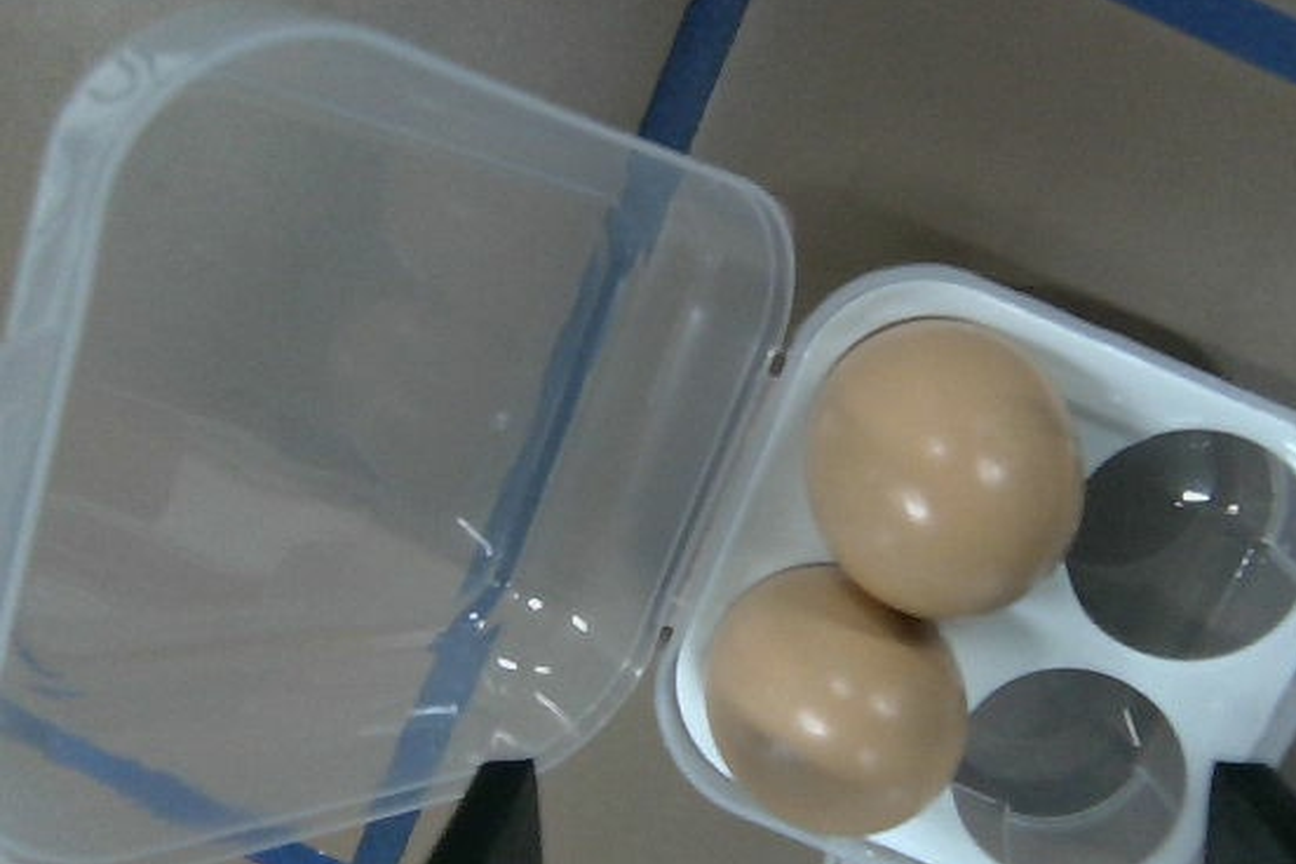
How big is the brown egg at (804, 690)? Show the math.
True size ≈ 4.1 cm
Opposite edges: (716, 638), (950, 777)
Size in pixels = √((950 − 716)² + (777 − 638)²) = 272 px
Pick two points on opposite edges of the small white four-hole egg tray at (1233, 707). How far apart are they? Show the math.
True size ≈ 10.7 cm
Opposite edges: (719, 489), (1290, 737)
Size in pixels = √((1290 − 719)² + (737 − 489)²) = 623 px
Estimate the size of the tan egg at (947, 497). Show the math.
True size ≈ 4.4 cm
Opposite edges: (913, 323), (971, 613)
Size in pixels = √((971 − 913)² + (613 − 323)²) = 296 px
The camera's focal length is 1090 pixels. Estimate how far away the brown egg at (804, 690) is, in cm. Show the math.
Depth = focal length × true size / size in pixels = 1090 × 4.1 / 272 = 16.4 cm
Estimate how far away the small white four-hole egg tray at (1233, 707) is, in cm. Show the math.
Depth = focal length × true size / size in pixels = 1090 × 10.7 / 623 = 18.7 cm
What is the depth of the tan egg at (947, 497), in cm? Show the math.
Depth = focal length × true size / size in pixels = 1090 × 4.4 / 296 = 16.2 cm
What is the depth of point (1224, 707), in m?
0.187
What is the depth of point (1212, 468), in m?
0.200
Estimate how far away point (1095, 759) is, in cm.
20.7
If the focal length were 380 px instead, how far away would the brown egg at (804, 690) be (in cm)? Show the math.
Depth = focal length × true size / size in pixels = 380 × 4.1 / 272 = 5.7 cm
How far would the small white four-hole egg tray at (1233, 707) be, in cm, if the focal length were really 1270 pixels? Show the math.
Depth = focal length × true size / size in pixels = 1270 × 10.7 / 623 = 21.8 cm
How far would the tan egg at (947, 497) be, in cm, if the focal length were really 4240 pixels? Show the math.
Depth = focal length × true size / size in pixels = 4240 × 4.4 / 296 = 63.0 cm
